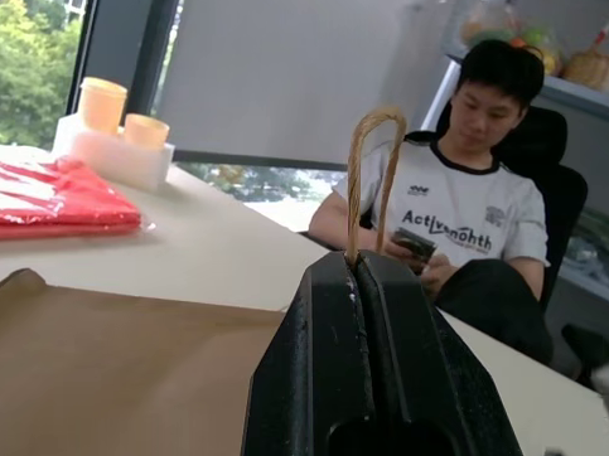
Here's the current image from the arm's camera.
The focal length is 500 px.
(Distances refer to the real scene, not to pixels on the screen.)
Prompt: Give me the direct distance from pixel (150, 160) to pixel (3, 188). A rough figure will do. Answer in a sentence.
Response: The distance of pixel (150, 160) from pixel (3, 188) is about 0.23 m.

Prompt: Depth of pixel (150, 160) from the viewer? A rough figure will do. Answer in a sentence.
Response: Along the camera's viewing axis, pixel (150, 160) is 0.70 m out.

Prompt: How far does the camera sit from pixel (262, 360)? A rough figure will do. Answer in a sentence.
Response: Seen from the camera, pixel (262, 360) lies at a depth of 0.07 m.

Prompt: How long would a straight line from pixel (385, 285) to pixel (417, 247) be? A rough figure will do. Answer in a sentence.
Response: The distance separating pixel (385, 285) and pixel (417, 247) is roughly 0.87 m.

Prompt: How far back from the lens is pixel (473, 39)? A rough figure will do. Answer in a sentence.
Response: In camera coordinates, pixel (473, 39) has a depth of 1.21 m.

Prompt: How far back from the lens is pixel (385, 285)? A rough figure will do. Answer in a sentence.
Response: Along the camera's viewing axis, pixel (385, 285) is 0.08 m out.

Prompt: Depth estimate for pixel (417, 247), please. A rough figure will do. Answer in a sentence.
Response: Judging by eye, pixel (417, 247) is 0.92 m from the camera.

